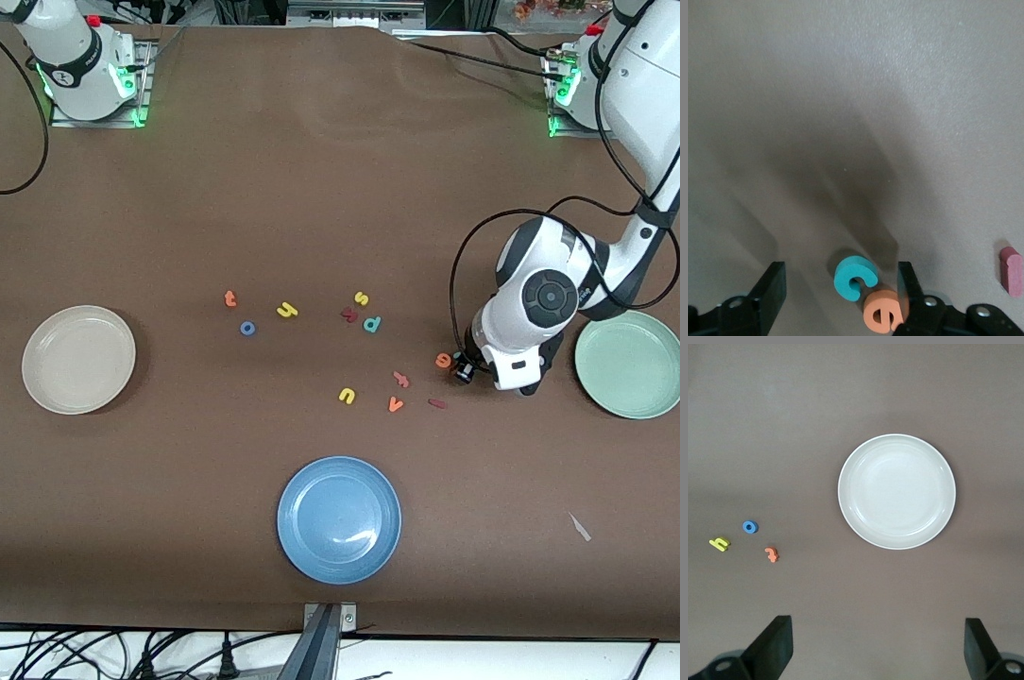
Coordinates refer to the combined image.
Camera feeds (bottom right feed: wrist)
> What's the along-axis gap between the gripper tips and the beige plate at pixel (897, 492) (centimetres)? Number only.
36
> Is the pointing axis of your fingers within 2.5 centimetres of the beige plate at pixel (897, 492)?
No.
